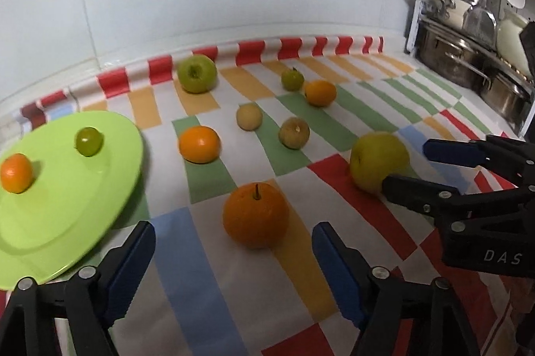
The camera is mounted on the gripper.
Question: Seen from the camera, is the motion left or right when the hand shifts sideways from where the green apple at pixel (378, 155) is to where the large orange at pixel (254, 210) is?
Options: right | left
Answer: left

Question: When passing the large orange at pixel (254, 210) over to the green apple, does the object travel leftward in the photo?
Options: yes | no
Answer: no

